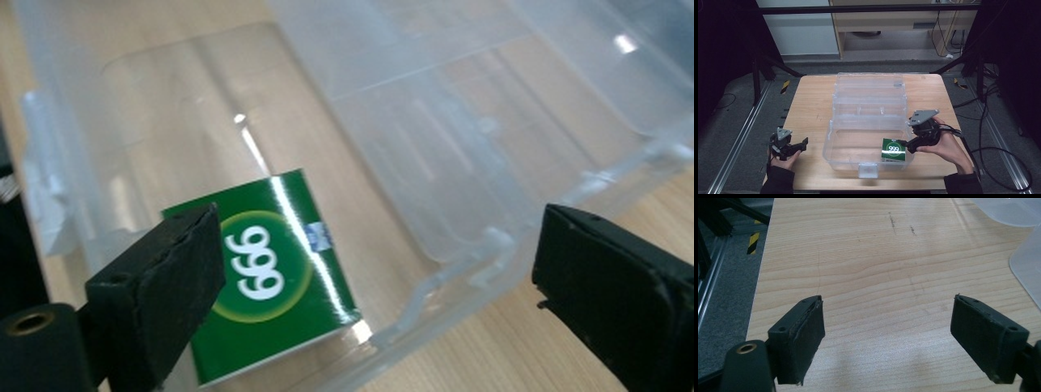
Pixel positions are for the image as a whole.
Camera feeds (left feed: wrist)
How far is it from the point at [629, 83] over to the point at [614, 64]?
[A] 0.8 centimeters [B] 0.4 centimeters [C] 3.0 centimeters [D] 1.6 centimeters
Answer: [C]
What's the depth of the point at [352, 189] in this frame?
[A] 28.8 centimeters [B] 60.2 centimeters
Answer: [A]
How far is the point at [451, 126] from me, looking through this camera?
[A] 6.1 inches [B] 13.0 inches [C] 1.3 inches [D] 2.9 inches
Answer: [B]
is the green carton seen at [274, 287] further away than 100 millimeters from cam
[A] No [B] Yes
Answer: [B]
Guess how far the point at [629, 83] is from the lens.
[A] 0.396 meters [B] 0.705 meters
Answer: [A]
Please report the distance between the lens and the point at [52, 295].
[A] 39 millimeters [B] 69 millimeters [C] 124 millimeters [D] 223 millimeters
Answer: [D]
